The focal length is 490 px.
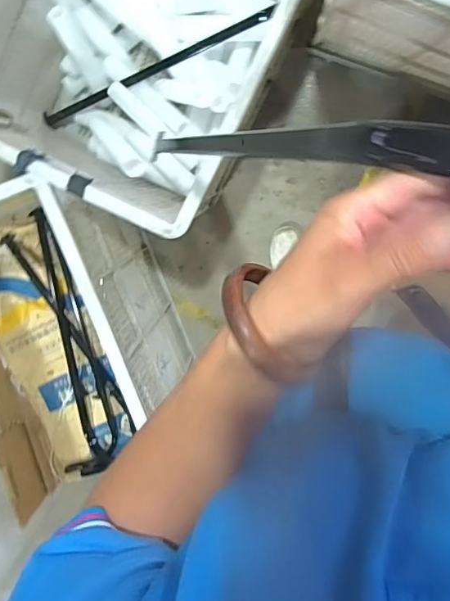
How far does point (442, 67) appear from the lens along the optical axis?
0.966m

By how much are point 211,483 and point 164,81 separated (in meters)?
1.125

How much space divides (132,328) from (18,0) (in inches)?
30.09

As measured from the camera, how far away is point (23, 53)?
3.509 ft

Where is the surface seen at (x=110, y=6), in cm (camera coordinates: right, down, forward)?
(-29.0, -74.5, 111.6)

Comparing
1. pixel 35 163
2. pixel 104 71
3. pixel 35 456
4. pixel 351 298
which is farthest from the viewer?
pixel 35 456

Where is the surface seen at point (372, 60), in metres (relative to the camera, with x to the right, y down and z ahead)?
(0.352, -0.579, 1.103)

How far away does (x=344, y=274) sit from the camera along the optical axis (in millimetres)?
241

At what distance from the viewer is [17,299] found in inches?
58.23

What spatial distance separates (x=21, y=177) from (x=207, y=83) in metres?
0.556

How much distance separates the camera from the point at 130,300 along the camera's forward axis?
1.157m

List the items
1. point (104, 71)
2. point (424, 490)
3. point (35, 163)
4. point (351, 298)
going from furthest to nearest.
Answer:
1. point (104, 71)
2. point (35, 163)
3. point (424, 490)
4. point (351, 298)

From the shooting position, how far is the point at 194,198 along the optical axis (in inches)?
33.27

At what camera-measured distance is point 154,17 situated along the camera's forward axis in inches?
45.39

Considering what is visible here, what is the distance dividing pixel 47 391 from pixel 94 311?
28.45 inches

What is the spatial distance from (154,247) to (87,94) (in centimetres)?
47.3

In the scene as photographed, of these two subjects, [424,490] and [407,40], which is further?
[407,40]

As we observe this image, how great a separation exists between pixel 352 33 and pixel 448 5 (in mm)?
391

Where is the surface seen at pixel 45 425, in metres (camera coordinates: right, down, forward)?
(-0.549, 0.360, 1.550)

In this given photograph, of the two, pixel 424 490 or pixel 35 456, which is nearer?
pixel 424 490

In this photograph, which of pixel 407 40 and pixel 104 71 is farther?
pixel 104 71

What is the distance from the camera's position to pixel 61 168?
89.9 cm

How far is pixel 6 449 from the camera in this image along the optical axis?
1417 mm
